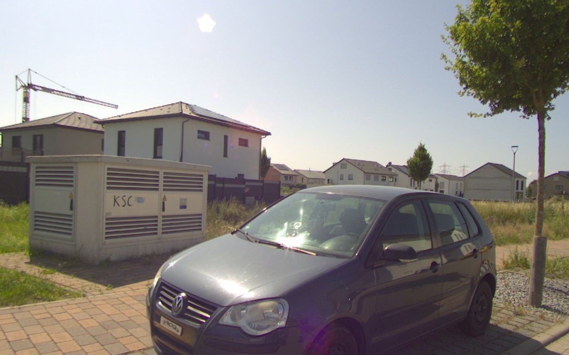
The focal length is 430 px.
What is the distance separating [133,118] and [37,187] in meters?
26.4

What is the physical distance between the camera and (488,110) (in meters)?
7.45

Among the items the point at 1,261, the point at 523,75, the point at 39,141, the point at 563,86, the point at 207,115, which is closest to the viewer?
the point at 1,261

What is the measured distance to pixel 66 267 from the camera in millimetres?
6213

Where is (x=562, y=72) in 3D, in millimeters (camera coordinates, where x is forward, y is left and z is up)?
(7236, -4337, 1584)

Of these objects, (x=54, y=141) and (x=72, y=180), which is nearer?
(x=72, y=180)

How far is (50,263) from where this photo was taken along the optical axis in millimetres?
6460

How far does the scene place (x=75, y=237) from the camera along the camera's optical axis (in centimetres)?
696

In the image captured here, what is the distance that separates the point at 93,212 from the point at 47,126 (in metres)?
36.1

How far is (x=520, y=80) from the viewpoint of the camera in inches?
282

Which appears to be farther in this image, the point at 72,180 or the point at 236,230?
the point at 72,180

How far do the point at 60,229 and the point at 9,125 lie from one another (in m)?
42.9

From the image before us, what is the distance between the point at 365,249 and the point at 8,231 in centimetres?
756

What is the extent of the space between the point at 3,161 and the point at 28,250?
11999 millimetres

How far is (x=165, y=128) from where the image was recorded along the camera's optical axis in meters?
31.3

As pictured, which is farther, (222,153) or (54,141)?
(54,141)

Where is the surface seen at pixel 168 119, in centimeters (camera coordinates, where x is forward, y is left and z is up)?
(3115, 859, 413)

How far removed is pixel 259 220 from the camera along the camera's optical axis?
4.22 m

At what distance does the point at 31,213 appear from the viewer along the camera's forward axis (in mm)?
7448

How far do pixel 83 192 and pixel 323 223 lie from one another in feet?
14.3

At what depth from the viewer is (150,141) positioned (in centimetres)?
3201

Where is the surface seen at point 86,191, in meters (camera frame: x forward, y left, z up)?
(6.86, 3.27, -0.22)

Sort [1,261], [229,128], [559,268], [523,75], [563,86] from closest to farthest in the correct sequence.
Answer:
1. [1,261]
2. [523,75]
3. [563,86]
4. [559,268]
5. [229,128]
